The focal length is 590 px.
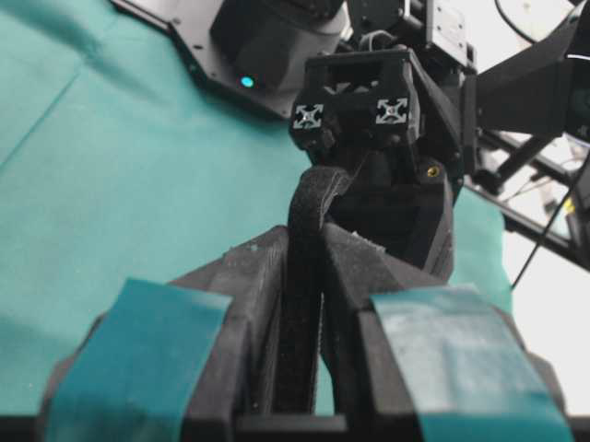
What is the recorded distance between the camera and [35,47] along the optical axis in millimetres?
504

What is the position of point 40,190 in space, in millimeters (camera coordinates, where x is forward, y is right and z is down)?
(413, -173, -19)

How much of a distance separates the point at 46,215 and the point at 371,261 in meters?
0.341

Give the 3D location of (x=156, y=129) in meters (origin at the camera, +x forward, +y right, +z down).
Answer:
(0.514, -0.114, -0.076)

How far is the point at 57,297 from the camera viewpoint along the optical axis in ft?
1.204

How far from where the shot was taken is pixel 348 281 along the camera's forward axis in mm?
101

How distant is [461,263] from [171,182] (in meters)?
0.313

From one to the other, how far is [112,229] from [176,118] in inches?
6.06

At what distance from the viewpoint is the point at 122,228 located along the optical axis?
1.398ft

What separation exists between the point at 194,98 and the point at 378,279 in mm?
494

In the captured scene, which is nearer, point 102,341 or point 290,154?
point 102,341

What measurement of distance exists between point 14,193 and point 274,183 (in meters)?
0.228

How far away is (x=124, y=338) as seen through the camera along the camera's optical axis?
0.250 ft

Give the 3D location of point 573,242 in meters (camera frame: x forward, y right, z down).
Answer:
(0.743, 0.366, 0.033)

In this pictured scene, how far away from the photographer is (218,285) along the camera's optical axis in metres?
0.099

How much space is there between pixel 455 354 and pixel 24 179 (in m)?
0.399

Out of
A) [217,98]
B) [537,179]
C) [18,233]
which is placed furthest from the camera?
[537,179]

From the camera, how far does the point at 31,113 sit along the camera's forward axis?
0.455m

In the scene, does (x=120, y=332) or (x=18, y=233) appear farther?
(x=18, y=233)

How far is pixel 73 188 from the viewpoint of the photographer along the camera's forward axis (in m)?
0.428

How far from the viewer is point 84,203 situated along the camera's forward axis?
16.71 inches

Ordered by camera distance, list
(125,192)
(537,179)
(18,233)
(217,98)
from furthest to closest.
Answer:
(537,179) → (217,98) → (125,192) → (18,233)
